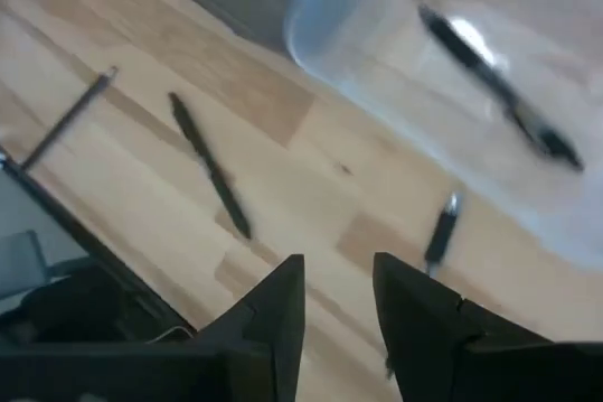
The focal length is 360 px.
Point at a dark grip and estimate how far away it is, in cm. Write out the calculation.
Location: (446, 218)
Endpoints: (431, 263), (450, 214)
Span in the image = sqrt((450 - 431)^2 + (263 - 214)^2) = 53 px
Actual span: about 3.6 cm
Depth = focal length * actual span / span in the image = 360 * 3.6 / 53 = 24.5 cm
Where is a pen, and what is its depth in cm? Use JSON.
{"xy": [548, 141], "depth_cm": 22.3}
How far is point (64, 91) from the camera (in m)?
0.368
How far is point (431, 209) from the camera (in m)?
0.251
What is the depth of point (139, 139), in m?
0.337
